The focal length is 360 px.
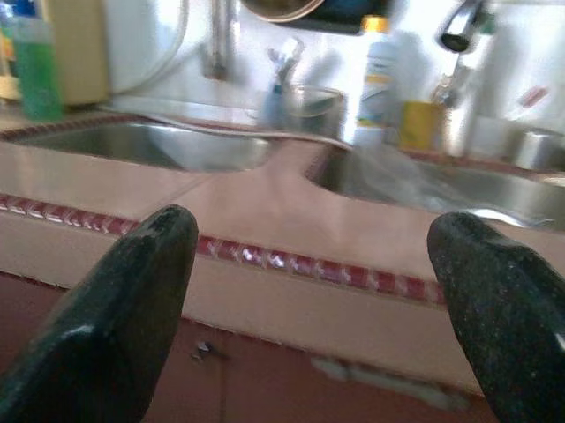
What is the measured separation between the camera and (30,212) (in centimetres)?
30.7

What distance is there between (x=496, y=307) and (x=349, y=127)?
0.638 metres

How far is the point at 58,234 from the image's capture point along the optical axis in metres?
0.304

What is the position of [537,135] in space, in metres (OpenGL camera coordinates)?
(0.449, 0.126, -0.621)

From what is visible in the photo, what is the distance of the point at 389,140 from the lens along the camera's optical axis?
0.741 m

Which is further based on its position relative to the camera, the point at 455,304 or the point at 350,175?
the point at 350,175

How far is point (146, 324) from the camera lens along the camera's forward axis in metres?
0.067

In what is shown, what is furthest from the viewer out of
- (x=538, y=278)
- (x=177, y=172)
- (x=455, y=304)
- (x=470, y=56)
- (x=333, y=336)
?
(x=470, y=56)

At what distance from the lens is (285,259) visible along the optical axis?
26.1cm

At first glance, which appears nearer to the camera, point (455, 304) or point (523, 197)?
point (455, 304)

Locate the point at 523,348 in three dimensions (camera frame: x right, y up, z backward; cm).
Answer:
(4.3, -2.5, -6.2)

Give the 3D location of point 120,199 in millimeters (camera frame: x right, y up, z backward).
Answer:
(-154, 7, -338)

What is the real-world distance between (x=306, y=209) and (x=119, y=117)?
608 mm

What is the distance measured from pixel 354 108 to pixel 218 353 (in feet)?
1.599

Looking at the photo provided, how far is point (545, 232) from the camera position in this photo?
35.5 centimetres

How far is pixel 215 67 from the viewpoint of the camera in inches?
29.57

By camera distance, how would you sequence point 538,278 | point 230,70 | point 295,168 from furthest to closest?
point 230,70, point 295,168, point 538,278

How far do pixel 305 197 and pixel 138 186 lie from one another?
0.585ft

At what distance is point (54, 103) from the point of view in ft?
2.156

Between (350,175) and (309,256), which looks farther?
(350,175)

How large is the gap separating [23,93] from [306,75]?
0.534 metres

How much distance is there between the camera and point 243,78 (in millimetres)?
788

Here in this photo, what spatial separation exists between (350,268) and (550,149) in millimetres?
572
